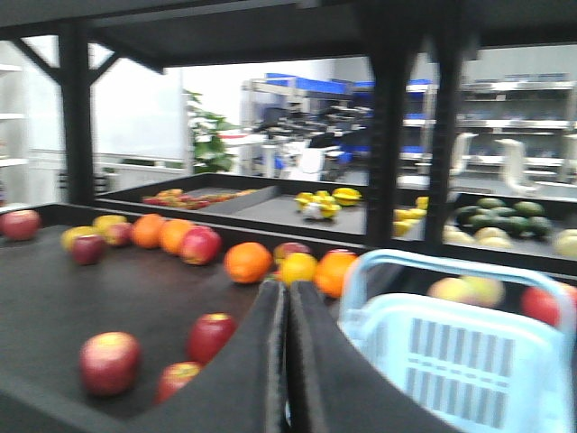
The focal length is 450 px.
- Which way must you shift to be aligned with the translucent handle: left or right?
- right
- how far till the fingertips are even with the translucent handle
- 275 mm
